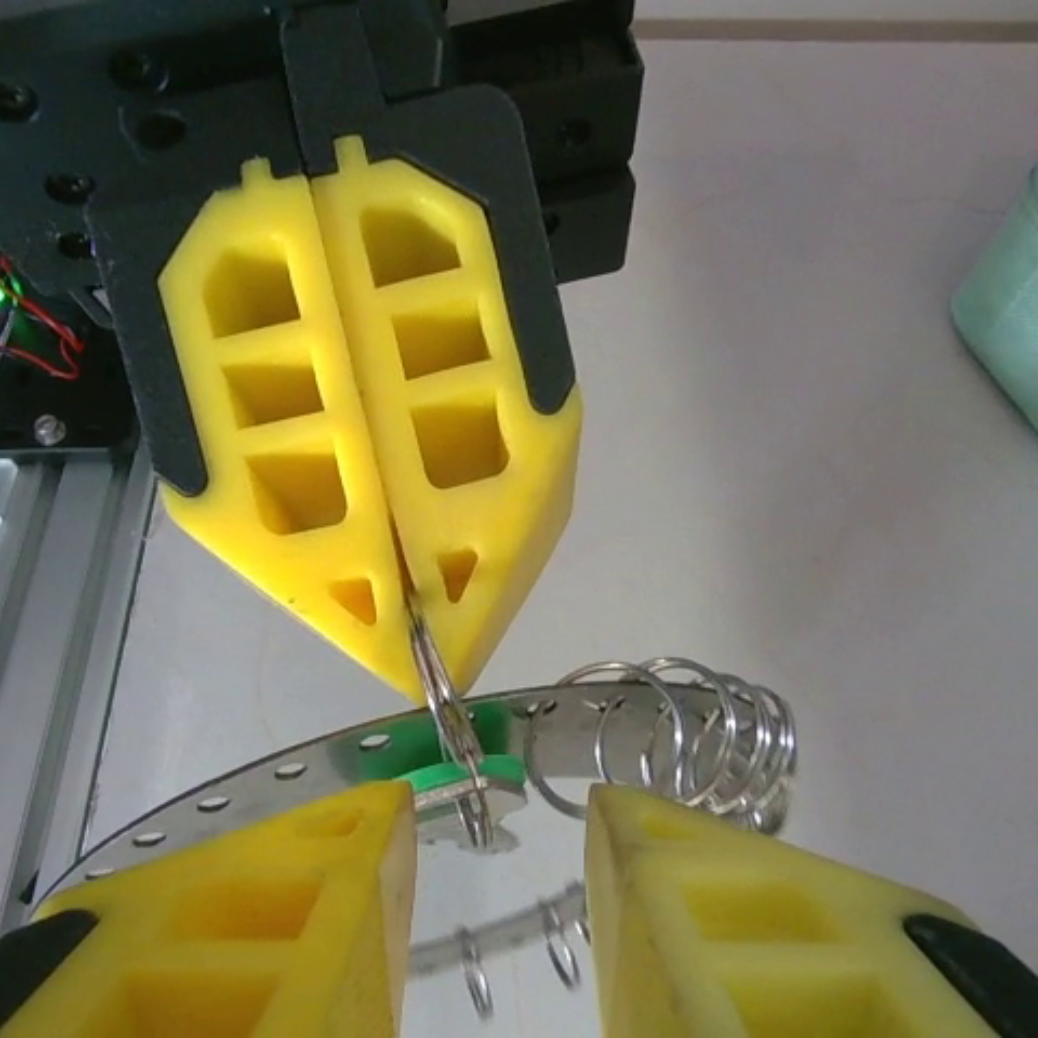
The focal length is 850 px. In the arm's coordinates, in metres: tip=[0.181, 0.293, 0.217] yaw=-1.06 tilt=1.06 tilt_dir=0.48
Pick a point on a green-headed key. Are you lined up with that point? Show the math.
Green-headed key: at (498, 768)
Going straight down, the gripper lands at: (468, 994)
Gap right in the picture ≈ -0.001 m
Gap up in the picture ≈ 0.011 m
Picture right, in the arm's axes = (cos(yaw), sin(yaw)) = (cos(-1.06), sin(-1.06)) = (0.489, -0.872)
Picture up, in the arm's axes = (-sin(yaw), cos(yaw)) = (0.872, 0.489)
Move = gap right × picture right + gap up × picture up = -0.001 × (0.489, -0.872) + 0.011 × (0.872, 0.489) = (0.009, 0.006) m
New position = tip + move = (0.181, 0.293) + (0.009, 0.006) = (0.190, 0.299) m
Distance to move = √(0.009² + 0.006²) = 0.011 m
Lined up (within 0.02 m)? 0.011 < 0.02, so yes
